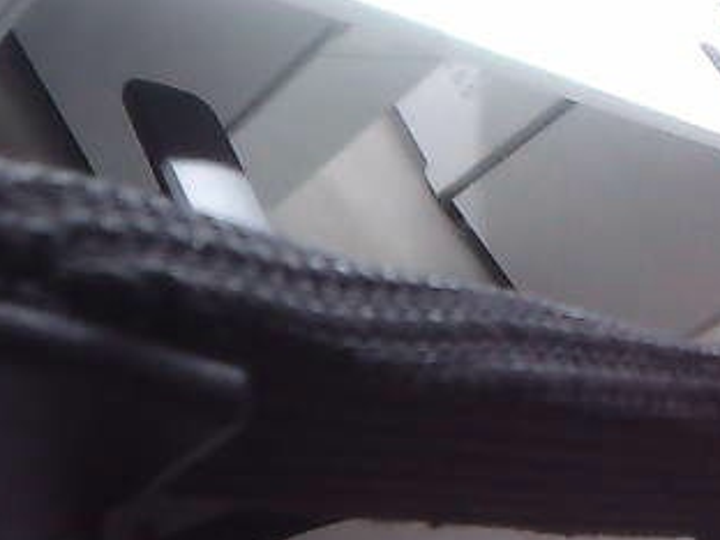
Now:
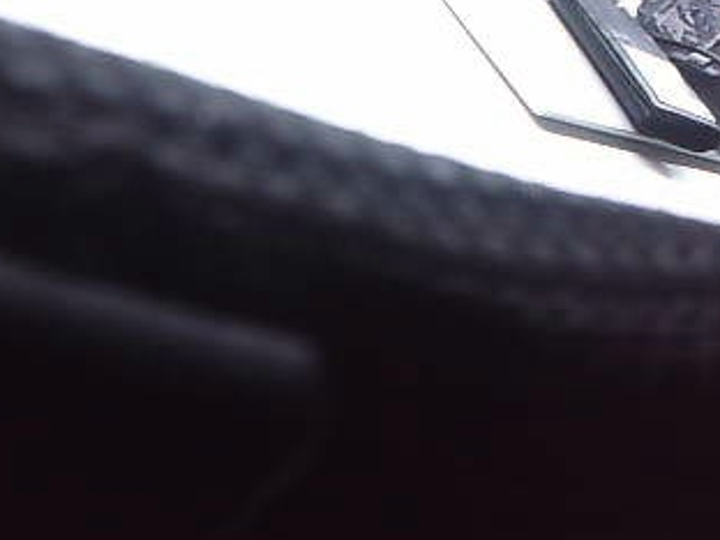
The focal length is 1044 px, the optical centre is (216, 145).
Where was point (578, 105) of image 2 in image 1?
out of view
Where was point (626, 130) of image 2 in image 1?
out of view
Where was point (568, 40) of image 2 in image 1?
out of view
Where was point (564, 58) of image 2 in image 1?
out of view
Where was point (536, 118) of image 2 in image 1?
out of view
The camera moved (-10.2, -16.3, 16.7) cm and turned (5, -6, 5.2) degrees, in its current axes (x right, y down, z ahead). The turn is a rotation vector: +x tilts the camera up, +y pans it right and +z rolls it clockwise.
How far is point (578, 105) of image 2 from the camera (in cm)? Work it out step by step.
Same point in image 1: out of view, so can't triangulate
Estimated depth ≈ 82.9 cm
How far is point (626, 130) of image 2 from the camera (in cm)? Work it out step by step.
Same point in image 1: out of view, so can't triangulate
Estimated depth ≈ 82.9 cm
